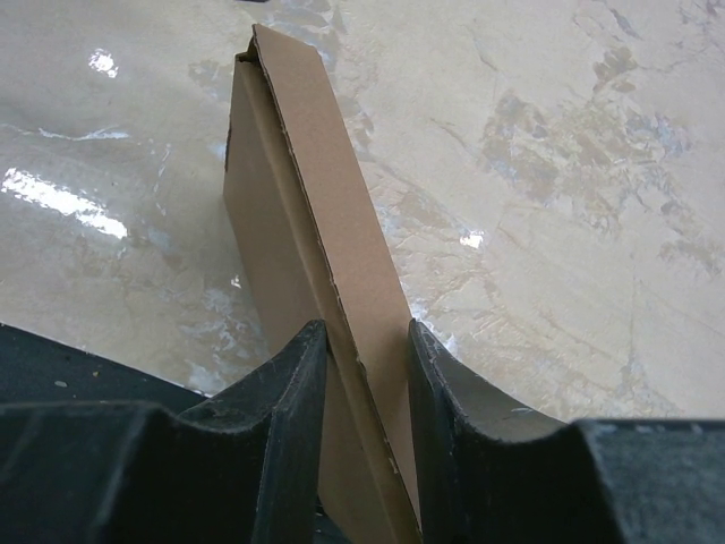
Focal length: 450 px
Let me know the depth of the surface at (655,525). Tell me briefly.
The depth at the surface at (655,525) is 2.9 cm.

Along the viewing direction, how far away is the surface at (662,60)? Answer in a sentence.
The surface at (662,60) lies at roughly 43.4 cm from the camera.

checking depth order, the surface at (97,54) or the surface at (568,271) nearer the camera? Answer in a sentence.
From the camera's viewpoint, the closer of the surface at (97,54) and the surface at (568,271) is the surface at (97,54).

Which is closer: the surface at (503,211), the surface at (361,224)? Answer in a sentence.
Between the surface at (361,224) and the surface at (503,211), the nearer to the camera turns out to be the surface at (361,224).

